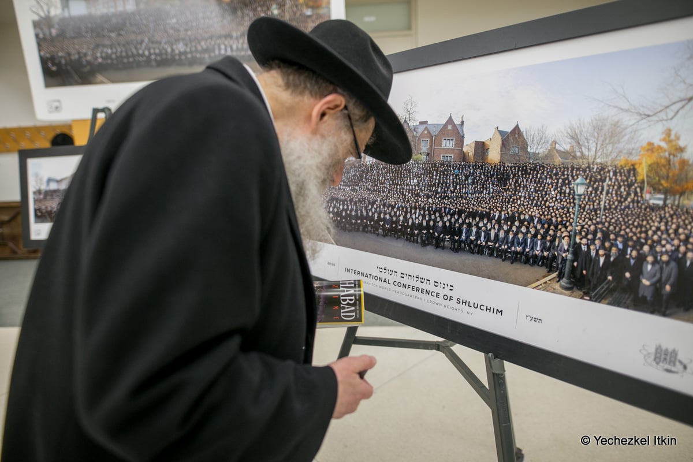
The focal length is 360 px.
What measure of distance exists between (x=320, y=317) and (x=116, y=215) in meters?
0.60

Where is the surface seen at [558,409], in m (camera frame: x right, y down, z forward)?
(0.72, 0.61, 1.22)

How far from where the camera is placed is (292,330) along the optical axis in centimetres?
58

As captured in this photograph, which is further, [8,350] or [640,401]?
[8,350]

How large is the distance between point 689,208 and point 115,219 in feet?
2.73

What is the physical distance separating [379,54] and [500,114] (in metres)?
0.30

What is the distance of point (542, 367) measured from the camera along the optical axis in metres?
0.73

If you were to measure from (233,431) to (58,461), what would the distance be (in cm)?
27

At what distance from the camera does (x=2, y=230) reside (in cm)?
397

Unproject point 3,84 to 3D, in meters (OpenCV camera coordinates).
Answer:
(-4.33, -1.85, 4.54)

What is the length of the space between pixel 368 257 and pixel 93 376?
2.51 feet

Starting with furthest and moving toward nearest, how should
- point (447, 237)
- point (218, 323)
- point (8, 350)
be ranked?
point (8, 350) > point (447, 237) > point (218, 323)

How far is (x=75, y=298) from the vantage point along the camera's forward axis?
0.50m

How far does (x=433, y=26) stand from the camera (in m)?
3.44

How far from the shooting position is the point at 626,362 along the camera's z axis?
638 millimetres

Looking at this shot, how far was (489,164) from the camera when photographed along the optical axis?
82 cm

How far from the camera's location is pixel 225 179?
431 mm

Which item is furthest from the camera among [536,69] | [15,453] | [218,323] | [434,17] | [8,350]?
[434,17]

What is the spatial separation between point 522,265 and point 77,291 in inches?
31.2

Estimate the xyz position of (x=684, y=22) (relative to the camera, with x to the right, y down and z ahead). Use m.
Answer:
(0.53, -0.33, 0.56)

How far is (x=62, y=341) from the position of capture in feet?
1.64

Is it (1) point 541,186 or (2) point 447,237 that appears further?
(2) point 447,237

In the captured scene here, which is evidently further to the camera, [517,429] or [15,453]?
[517,429]
